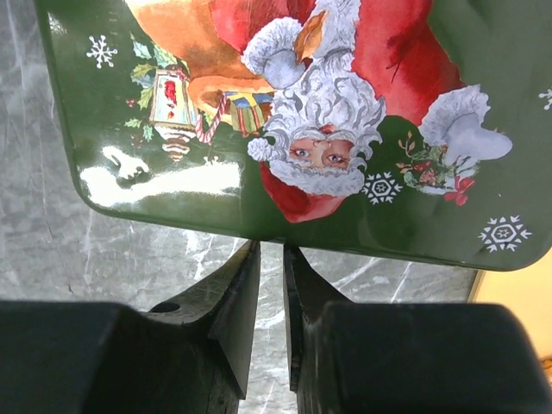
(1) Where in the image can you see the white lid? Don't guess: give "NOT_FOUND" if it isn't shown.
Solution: NOT_FOUND
